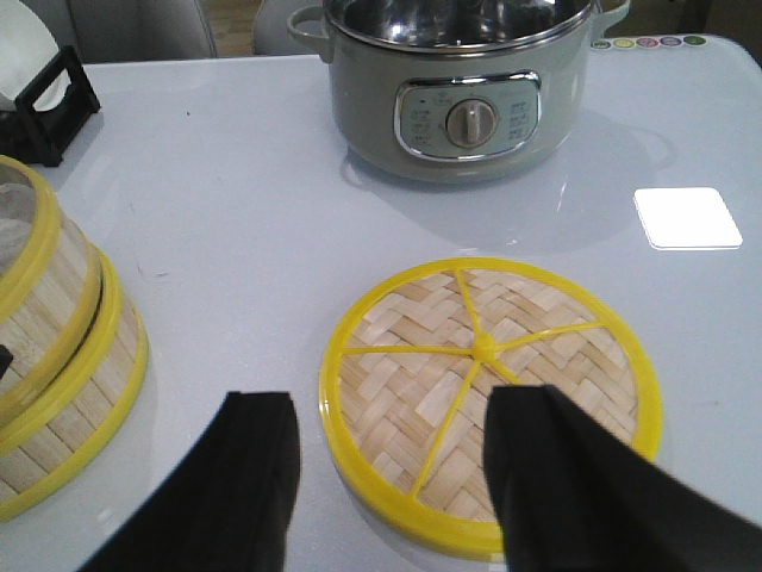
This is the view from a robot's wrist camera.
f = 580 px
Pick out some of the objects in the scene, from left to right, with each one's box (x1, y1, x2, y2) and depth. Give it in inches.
- bamboo steamer basket: [0, 156, 101, 427]; 12.8 in
- bamboo steamer basket: [0, 255, 148, 521]; 14.4 in
- black dish rack: [0, 45, 101, 167]; 23.9 in
- round woven bamboo lid: [320, 257, 661, 560]; 14.8 in

